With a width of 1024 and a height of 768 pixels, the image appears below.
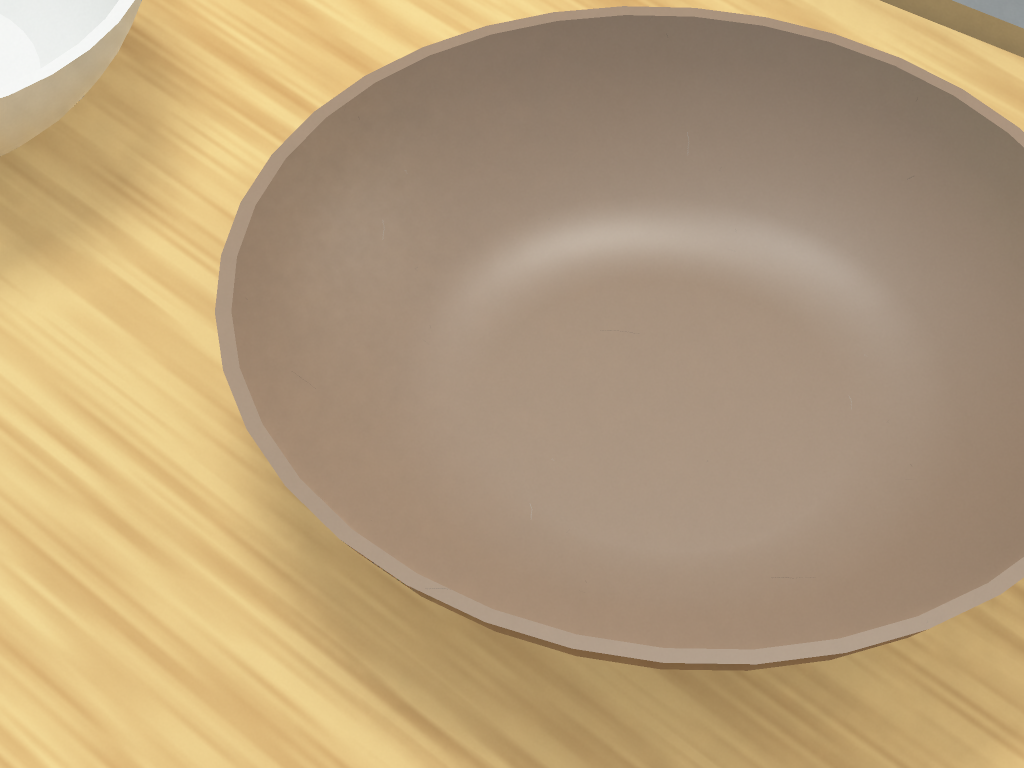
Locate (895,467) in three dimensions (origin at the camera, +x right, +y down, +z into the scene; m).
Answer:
(0.073, 0.016, 0.467)

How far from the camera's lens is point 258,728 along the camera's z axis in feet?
1.395

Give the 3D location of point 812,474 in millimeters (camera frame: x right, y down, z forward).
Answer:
(57, 17, 465)

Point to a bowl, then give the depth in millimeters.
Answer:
[648,335], 489 millimeters

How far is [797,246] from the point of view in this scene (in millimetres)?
504

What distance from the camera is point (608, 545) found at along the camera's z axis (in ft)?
1.480

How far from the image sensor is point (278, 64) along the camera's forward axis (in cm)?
55.0

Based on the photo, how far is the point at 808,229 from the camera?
50.5 cm

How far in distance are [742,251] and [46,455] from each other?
148 millimetres

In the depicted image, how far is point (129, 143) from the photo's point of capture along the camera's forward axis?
1.738 feet

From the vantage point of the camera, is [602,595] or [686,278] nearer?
[602,595]

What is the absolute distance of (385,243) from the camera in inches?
19.26

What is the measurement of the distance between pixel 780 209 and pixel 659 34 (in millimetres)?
44

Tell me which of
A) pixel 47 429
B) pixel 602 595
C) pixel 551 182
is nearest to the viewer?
pixel 602 595

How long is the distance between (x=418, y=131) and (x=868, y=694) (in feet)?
0.488

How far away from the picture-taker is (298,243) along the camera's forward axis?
0.474 meters

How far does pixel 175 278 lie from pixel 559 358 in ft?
0.269

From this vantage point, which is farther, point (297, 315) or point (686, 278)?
point (686, 278)
